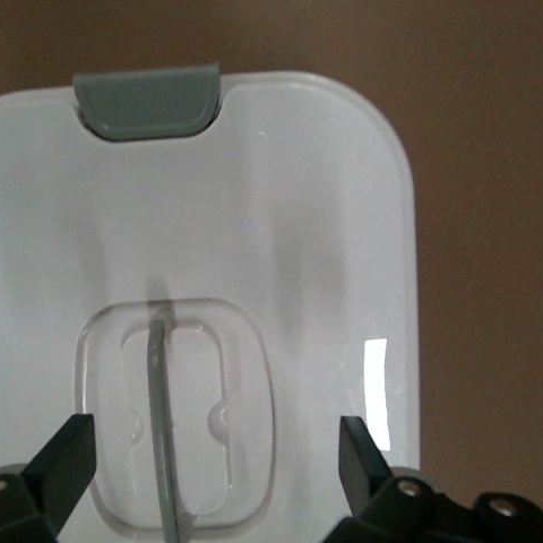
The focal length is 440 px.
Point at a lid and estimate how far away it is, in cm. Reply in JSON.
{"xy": [255, 234], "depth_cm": 20.0}
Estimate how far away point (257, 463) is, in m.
0.22
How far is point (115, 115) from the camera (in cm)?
19.0
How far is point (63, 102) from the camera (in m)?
0.19
